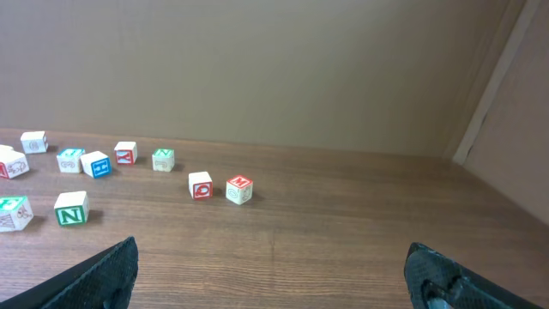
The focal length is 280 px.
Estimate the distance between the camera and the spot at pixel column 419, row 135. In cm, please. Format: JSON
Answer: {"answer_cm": 64.9}
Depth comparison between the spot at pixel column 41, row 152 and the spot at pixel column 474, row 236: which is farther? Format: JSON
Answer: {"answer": "spot at pixel column 41, row 152"}
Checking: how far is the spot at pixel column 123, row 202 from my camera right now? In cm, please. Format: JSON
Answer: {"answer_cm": 39.5}
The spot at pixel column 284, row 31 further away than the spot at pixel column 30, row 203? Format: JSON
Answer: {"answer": true}
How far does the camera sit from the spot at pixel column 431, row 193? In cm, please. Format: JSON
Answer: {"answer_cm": 51.3}
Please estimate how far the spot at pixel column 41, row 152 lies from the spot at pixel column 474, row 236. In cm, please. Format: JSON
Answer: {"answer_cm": 73.3}
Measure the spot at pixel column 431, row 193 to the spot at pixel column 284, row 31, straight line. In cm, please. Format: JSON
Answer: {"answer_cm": 41.0}
